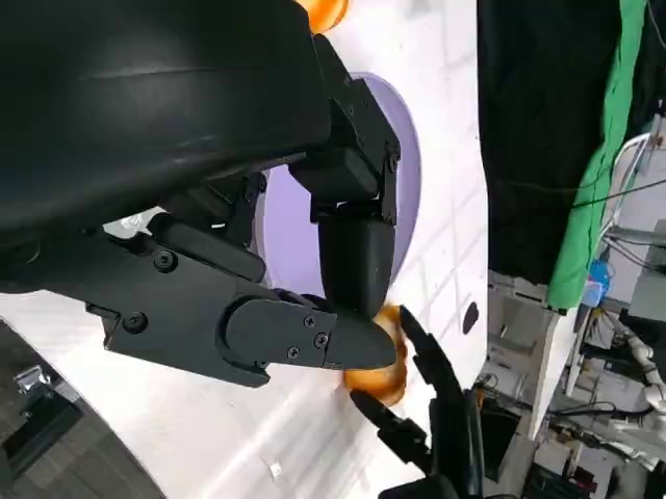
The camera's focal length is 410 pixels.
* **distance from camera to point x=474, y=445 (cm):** 32.5
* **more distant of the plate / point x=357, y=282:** plate
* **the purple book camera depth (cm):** Not visible.
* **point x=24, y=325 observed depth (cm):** 17.7
